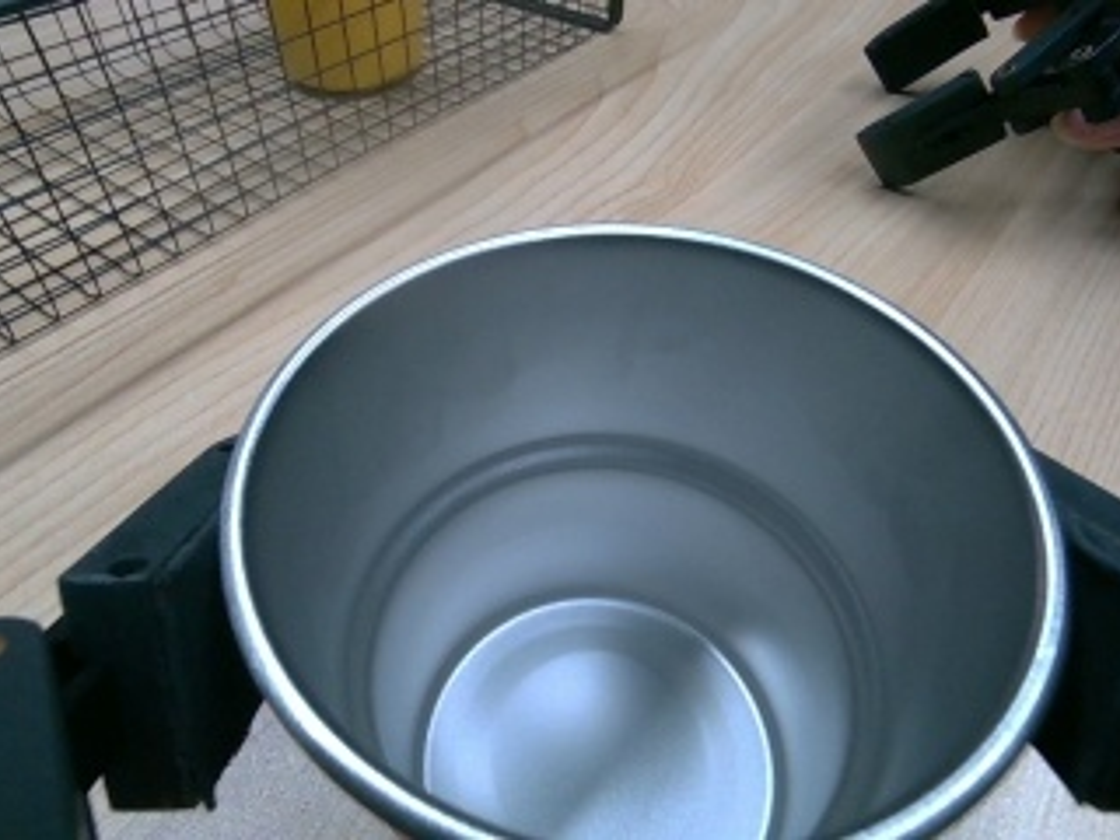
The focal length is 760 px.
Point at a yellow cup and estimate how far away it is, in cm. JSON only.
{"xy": [351, 47], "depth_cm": 29.7}
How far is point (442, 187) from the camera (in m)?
0.27
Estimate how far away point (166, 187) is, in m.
0.27
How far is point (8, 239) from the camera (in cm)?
24.7
